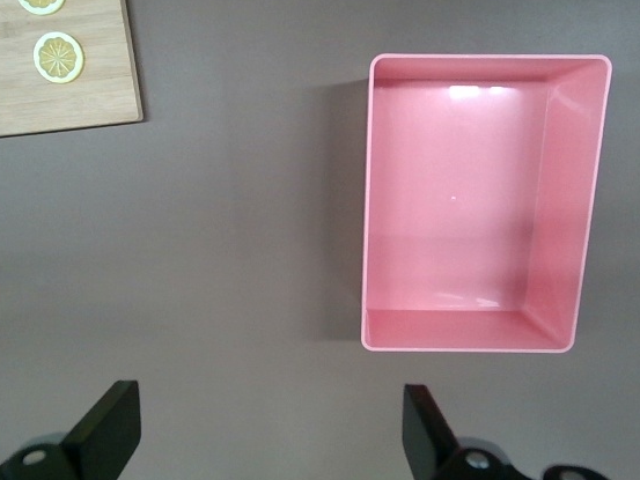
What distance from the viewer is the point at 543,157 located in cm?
56.3

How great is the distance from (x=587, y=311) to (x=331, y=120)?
426 millimetres

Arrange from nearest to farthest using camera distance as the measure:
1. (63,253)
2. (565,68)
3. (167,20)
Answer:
(565,68) < (167,20) < (63,253)

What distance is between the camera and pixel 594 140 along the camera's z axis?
470 mm

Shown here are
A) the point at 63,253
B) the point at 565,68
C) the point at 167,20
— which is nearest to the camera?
the point at 565,68

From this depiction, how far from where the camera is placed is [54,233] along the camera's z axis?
582 millimetres

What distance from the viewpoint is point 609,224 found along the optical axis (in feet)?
1.917

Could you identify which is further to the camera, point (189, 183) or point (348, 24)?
point (189, 183)

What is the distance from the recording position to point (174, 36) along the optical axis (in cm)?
52.9

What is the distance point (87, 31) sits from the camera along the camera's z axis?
0.515 meters

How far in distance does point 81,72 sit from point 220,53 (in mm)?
170

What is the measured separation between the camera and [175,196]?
0.573 metres

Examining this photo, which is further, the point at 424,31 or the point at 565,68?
the point at 424,31

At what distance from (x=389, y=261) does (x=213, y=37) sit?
0.357 m

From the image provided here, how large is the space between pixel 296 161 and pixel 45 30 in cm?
33.8

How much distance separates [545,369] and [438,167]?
1.060 feet

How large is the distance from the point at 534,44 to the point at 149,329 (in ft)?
2.010

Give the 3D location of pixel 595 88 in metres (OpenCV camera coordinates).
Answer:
(0.286, -0.158, 0.467)

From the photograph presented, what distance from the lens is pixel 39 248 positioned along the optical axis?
58.7 centimetres

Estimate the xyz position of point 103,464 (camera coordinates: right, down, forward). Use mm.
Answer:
(-60, 62, 122)

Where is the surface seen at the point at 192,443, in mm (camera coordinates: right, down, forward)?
(-188, 300, 656)

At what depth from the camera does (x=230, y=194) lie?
0.574 metres

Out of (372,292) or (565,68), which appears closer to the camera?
(565,68)
